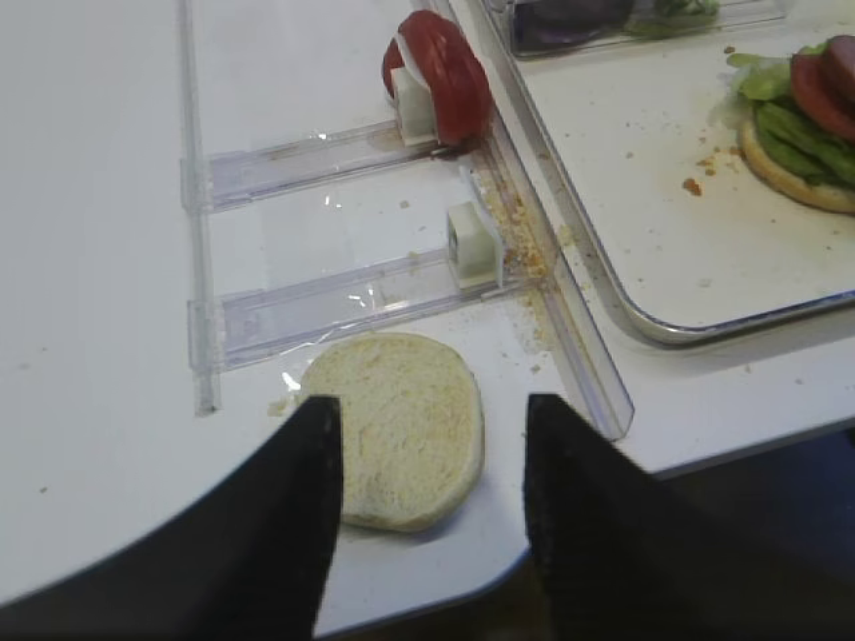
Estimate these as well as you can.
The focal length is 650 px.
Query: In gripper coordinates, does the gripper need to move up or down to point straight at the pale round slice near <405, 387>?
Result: Down.
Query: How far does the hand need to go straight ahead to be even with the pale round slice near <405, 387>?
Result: Approximately 148 mm.
